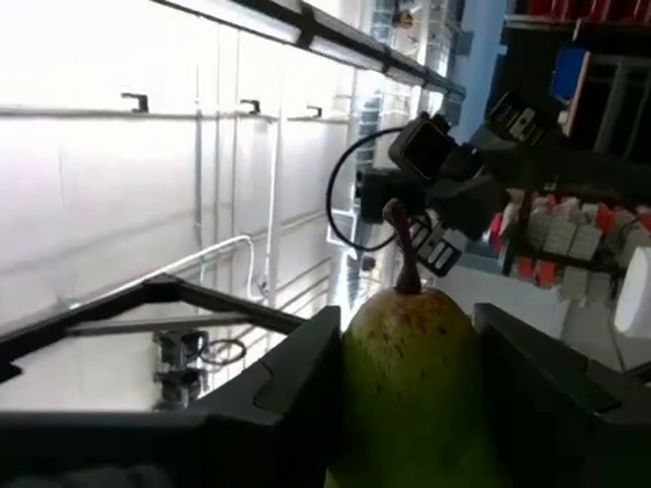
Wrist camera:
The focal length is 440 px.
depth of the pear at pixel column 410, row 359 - 8.4 cm
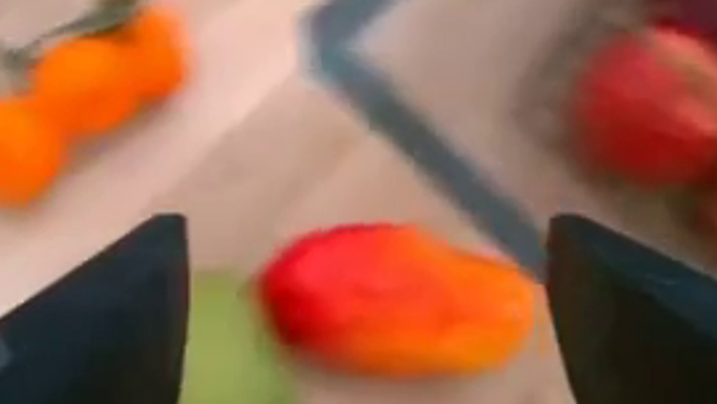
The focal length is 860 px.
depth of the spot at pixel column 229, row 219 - 38.7 cm
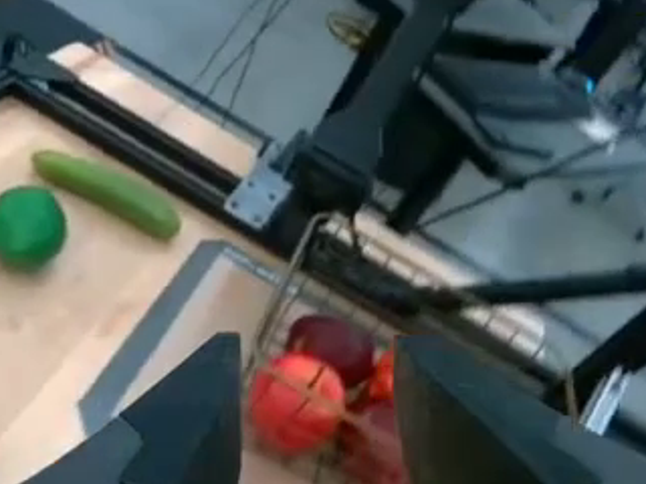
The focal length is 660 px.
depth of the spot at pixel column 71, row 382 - 50.5 cm
